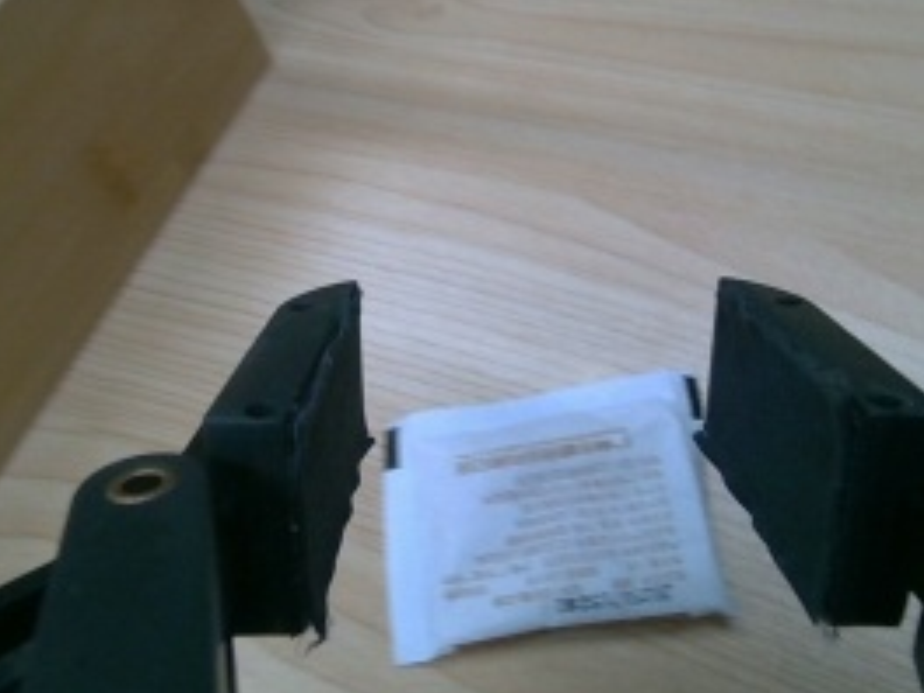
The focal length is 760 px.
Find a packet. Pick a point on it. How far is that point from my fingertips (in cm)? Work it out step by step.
Where the fingertips would meet: pixel (534, 327), depth: about 11.2 cm
Packet: pixel (547, 509), depth: about 15.3 cm
Forward = object depth - fingertip depth = 15.3 - 11.2 = 4.1 cm
Right of the fingertips: about 0.6 cm
Down from the fingertips: about 3.9 cm
Straight-line distance = sqrt(forward^2 + right^2 + down^2) = sqrt(4.1^2 + 0.6^2 + 3.9^2) = 5.7 cm
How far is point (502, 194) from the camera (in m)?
0.202
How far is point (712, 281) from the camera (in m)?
0.176
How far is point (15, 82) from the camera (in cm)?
17.0
